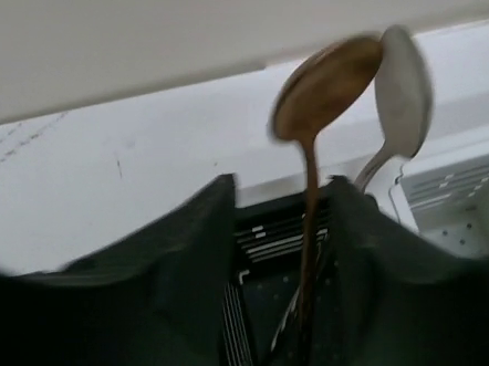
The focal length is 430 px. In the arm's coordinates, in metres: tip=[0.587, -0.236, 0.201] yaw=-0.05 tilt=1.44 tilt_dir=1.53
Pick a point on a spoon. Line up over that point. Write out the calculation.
Spoon: pixel (403, 83)
Where the gripper would land: (296, 284)
Gap right in the image ≈ 0.044 m
Gap up in the image ≈ 0.033 m
Image right, in the arm's axes = (cos(yaw), sin(yaw)) = (cos(-0.05), sin(-0.05)) = (0.999, -0.050)
Image up, in the arm's axes = (-sin(yaw), cos(yaw)) = (0.050, 0.999)
Move = gap right × image right + gap up × image up = 0.044 × (0.999, -0.050) + 0.033 × (0.050, 0.999) = (0.046, 0.031) m
Goal = tip + move = (0.587, -0.236) + (0.046, 0.031) = (0.633, -0.205) m
Length of the move = √(0.046² + 0.031²) = 0.055 m
Lined up already (within 0.02 m)? 0.055 ≥ 0.02, so no
